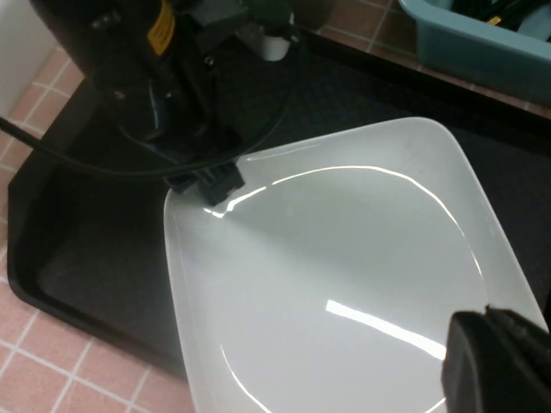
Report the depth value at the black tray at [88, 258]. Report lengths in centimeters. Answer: Approx. 41.0 centimeters.
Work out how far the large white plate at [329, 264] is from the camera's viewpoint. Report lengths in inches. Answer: Approx. 15.5 inches.
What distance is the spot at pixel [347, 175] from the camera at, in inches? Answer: Approx. 16.6 inches.
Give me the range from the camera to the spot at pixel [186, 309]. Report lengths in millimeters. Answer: Approx. 388 millimeters.
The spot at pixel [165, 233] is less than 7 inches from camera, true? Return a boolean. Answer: False
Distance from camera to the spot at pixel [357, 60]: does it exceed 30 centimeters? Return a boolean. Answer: True
